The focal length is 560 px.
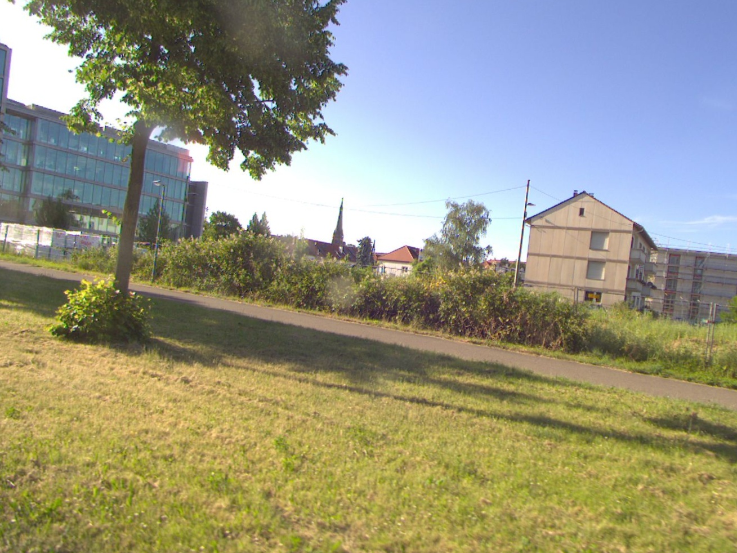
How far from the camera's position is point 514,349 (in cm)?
1529

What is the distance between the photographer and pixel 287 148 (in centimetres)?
937

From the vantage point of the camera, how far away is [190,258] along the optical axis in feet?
83.6

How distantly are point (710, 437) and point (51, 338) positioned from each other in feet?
32.6

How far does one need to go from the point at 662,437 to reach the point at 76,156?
90369 mm

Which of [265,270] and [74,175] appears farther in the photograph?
[74,175]

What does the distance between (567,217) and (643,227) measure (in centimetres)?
716

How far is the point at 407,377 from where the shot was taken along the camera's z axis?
9223mm

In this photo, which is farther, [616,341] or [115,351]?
[616,341]

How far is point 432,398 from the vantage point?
7.93 metres

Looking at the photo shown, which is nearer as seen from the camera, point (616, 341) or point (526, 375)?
point (526, 375)

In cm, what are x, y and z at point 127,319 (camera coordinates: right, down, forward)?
(-418, 73, 1001)

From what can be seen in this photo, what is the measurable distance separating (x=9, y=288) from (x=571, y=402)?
1633 centimetres

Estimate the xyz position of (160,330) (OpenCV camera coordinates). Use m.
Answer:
(-4.30, 1.09, 11.88)

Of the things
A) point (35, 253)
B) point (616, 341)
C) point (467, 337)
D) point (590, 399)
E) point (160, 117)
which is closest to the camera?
point (160, 117)

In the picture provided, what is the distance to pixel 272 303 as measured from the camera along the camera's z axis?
21460mm

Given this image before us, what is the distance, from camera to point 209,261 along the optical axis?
24.5m

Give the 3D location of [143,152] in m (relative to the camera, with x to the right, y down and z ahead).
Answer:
(-3.91, -2.07, 10.13)

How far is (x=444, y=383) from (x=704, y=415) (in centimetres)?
403

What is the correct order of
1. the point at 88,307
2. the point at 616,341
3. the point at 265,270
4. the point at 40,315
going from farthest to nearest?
the point at 265,270 > the point at 616,341 > the point at 40,315 > the point at 88,307

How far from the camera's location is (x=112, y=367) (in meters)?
7.82

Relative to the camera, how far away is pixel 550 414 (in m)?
7.55

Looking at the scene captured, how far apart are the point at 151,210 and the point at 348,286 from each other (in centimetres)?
4134
